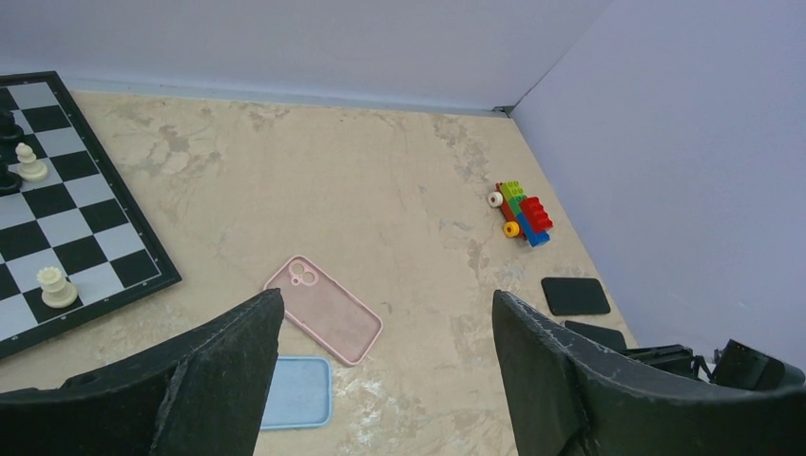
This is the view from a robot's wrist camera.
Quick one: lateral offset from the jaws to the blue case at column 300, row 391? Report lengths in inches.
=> left: 4.5 in
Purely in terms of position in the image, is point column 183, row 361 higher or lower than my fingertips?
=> lower
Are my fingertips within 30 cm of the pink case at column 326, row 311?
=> no
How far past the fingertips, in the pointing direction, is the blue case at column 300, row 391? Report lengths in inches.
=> approx. 3.6 in
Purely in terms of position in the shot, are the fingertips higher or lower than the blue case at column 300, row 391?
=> higher
